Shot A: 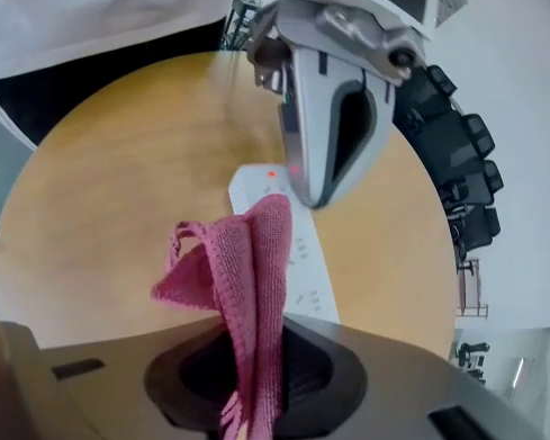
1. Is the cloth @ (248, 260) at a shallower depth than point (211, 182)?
yep
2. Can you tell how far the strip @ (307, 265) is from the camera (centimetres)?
The camera depth at the strip @ (307, 265) is 12.9 cm.
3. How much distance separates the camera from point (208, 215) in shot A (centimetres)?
The z-distance from the camera to point (208, 215) in shot A is 13.6 cm.
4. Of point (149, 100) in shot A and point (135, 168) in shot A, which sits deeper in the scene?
Of point (149, 100) in shot A and point (135, 168) in shot A, the more distant from the viewpoint is point (149, 100) in shot A.
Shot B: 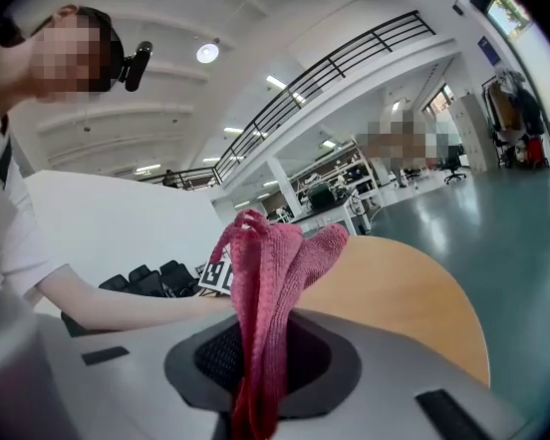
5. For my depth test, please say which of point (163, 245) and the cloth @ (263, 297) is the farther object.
Of the pair point (163, 245) and the cloth @ (263, 297), the one farther out is point (163, 245).
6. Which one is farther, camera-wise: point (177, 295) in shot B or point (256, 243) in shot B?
Measured from the camera, the farther of point (177, 295) in shot B and point (256, 243) in shot B is point (177, 295) in shot B.
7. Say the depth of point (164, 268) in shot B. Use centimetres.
The distance between the lens and point (164, 268) in shot B is 191.4 cm.
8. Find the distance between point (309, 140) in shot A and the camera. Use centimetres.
Point (309, 140) in shot A has a depth from the camera of 9.5 cm.
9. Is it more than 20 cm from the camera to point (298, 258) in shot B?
nope
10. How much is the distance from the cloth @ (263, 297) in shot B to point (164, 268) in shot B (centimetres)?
The distance from the cloth @ (263, 297) in shot B to point (164, 268) in shot B is 258.6 cm.
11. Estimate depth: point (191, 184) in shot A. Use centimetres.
The picture puts point (191, 184) in shot A at a depth of 13.9 cm.
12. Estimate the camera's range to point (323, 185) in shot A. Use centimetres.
Along the camera's viewing axis, point (323, 185) in shot A is 11.6 cm out.
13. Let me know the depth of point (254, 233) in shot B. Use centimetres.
Point (254, 233) in shot B appears at a camera distance of 9.6 cm.
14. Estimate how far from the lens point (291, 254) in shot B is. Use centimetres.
Looking through the camera, point (291, 254) in shot B is about 9.5 cm away.
